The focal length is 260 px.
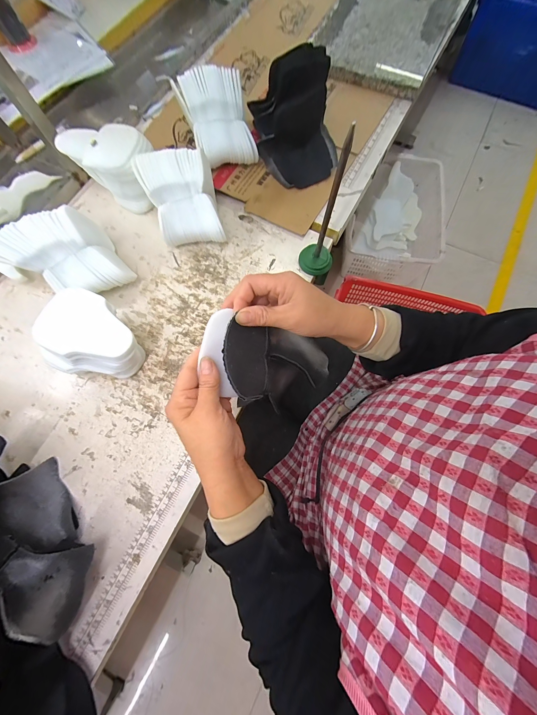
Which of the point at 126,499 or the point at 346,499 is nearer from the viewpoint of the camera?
the point at 346,499

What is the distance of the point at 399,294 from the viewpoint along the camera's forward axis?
3.543 feet

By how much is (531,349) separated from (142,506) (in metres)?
0.502

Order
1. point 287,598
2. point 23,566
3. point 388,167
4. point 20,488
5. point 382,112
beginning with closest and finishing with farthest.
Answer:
point 287,598, point 23,566, point 20,488, point 382,112, point 388,167

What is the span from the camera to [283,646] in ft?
0.793

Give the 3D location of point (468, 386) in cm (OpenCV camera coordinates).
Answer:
(16.6, 2.4, 21.5)

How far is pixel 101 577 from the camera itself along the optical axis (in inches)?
14.32

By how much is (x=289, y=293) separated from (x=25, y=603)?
46.3 centimetres

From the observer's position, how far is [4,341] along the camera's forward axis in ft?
1.535

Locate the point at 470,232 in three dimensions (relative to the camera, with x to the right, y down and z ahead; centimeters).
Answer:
(108.8, -67.3, 139.4)

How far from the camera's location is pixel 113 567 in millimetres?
368

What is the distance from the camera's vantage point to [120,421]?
1.385 ft

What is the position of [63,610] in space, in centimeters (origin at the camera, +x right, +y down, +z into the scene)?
(-23.1, 28.5, 29.1)

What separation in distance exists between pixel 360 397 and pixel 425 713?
13.08 inches

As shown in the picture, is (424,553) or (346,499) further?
(346,499)

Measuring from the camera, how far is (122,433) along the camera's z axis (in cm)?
41.7

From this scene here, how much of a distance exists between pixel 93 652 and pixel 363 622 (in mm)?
401

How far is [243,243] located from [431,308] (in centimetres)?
92.0

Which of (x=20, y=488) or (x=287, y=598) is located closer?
(x=287, y=598)

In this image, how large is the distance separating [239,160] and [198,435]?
57.9cm

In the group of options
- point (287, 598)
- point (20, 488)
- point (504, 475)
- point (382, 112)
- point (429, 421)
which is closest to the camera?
point (504, 475)

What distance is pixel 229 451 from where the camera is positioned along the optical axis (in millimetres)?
257

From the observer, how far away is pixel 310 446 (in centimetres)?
45.4
